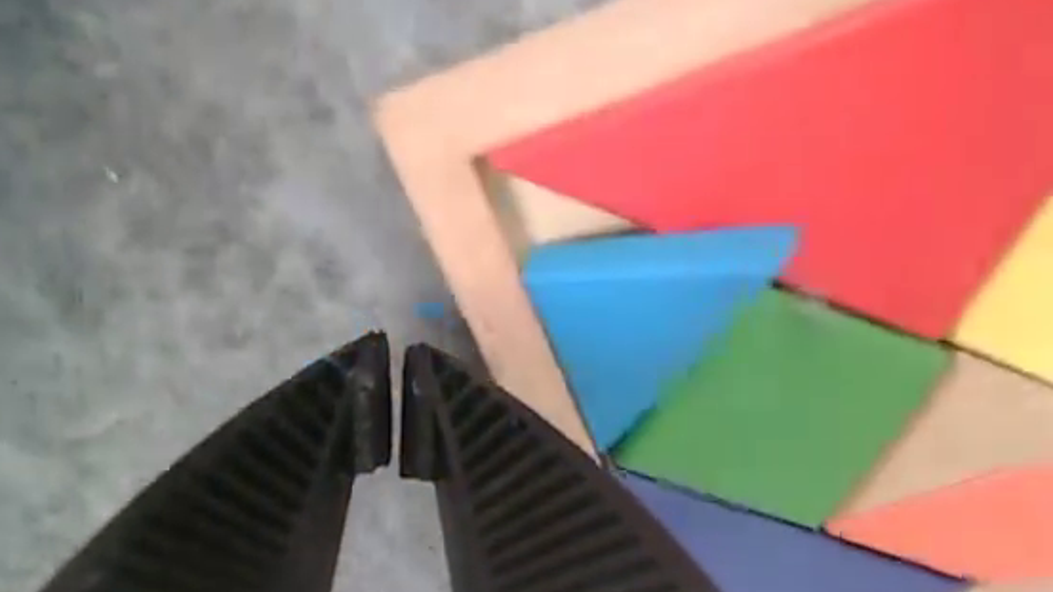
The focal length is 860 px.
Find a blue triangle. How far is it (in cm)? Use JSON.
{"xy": [654, 313], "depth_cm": 11.5}
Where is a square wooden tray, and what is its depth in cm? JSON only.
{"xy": [440, 177], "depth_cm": 11.0}
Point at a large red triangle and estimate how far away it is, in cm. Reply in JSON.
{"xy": [825, 134], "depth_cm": 10.7}
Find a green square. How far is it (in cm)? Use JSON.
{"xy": [787, 408], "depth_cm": 12.2}
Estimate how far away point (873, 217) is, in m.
0.111
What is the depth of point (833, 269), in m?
0.114
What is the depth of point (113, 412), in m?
0.135
